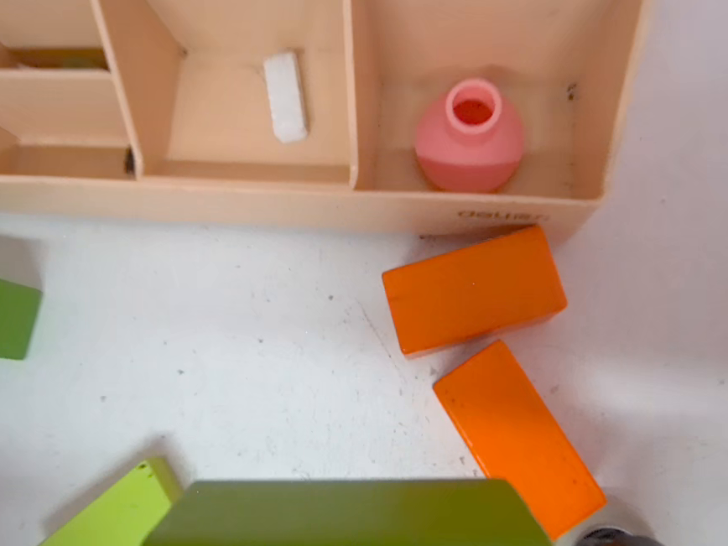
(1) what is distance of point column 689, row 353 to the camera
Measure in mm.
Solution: 212 millimeters
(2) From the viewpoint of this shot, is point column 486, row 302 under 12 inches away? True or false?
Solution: true
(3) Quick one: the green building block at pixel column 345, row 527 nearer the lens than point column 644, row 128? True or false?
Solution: true
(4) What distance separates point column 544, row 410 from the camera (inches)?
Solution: 7.3 inches
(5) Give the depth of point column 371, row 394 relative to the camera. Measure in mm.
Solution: 221 millimeters
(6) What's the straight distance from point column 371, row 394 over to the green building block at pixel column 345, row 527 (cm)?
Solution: 13.6 centimeters
